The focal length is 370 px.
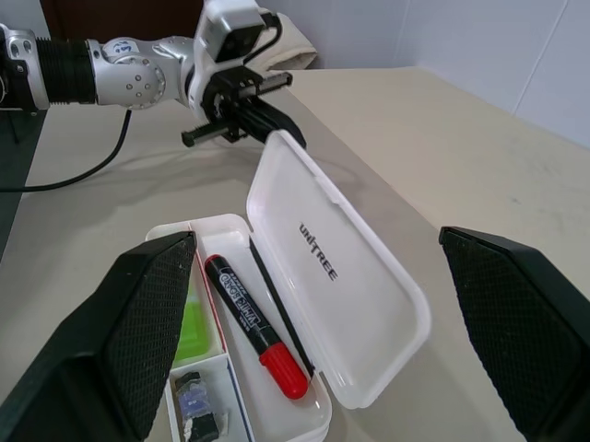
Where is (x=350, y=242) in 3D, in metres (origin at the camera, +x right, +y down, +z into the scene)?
(0.035, 0.013, 0.209)

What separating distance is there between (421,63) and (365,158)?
19.95 inches

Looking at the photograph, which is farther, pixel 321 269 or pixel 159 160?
pixel 159 160

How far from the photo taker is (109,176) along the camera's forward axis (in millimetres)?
399

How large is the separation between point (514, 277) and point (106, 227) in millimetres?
347

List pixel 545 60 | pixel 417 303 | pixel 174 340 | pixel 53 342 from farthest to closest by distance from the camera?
1. pixel 545 60
2. pixel 417 303
3. pixel 174 340
4. pixel 53 342

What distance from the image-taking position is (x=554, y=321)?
2.39 inches

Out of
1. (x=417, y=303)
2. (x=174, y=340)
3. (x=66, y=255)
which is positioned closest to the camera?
(x=174, y=340)

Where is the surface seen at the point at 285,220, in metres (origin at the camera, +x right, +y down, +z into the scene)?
(-0.003, 0.001, 0.275)

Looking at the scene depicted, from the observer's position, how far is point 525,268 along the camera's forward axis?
0.230ft

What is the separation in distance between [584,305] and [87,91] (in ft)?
1.20

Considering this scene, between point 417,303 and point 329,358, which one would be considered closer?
point 417,303

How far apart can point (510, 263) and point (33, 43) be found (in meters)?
0.37

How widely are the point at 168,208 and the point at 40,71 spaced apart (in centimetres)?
15.7

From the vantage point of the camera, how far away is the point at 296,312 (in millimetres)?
256

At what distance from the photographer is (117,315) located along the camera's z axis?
0.198 feet

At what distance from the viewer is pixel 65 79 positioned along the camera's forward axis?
0.30 meters

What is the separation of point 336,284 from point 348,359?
0.04m

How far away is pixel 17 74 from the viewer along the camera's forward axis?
286mm

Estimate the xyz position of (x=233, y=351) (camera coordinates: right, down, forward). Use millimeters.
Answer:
(-40, 94, 256)

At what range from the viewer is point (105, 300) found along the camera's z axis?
63 mm

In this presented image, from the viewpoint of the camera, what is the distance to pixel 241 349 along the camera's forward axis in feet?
0.84

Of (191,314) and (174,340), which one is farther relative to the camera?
(191,314)
